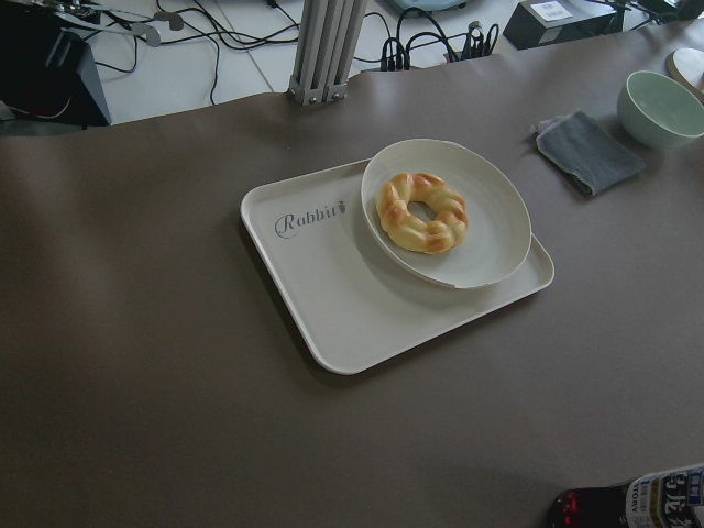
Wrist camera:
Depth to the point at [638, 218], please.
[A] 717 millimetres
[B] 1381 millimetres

A

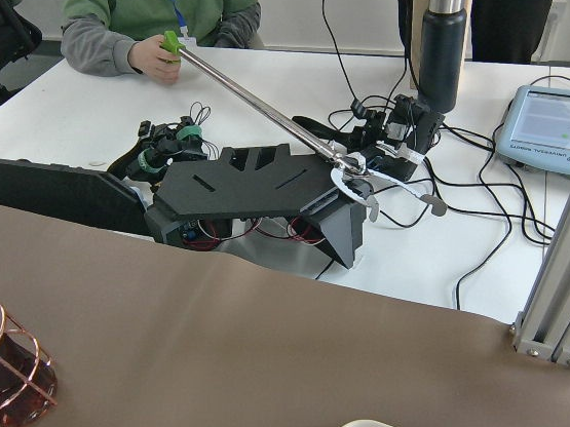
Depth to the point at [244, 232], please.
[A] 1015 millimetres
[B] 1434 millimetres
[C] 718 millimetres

C

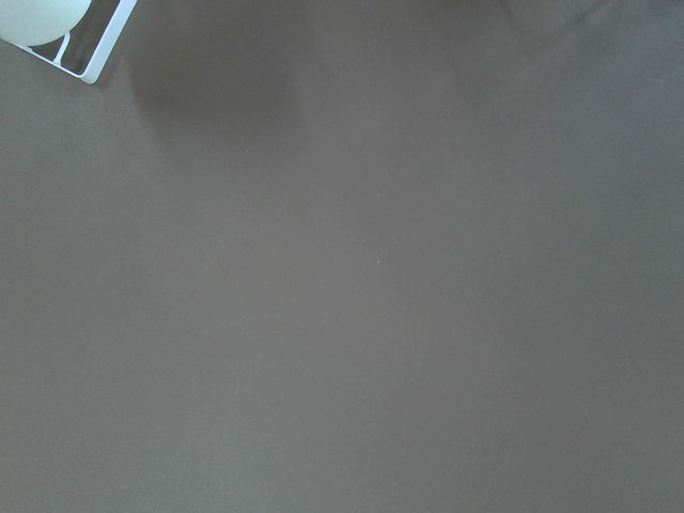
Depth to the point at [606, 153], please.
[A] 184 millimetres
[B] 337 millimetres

B

